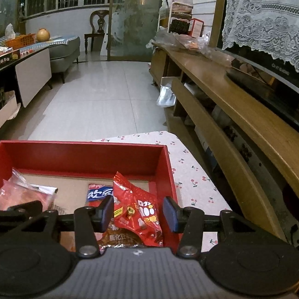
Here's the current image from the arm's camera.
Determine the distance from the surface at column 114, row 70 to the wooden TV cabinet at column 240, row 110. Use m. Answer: I'd say 1.783 m.
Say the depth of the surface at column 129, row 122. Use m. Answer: Roughly 0.959 m.
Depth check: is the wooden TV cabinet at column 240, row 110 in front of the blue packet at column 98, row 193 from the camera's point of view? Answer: no
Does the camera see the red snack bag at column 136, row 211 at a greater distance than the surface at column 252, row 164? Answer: no
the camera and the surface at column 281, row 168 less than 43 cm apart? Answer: yes
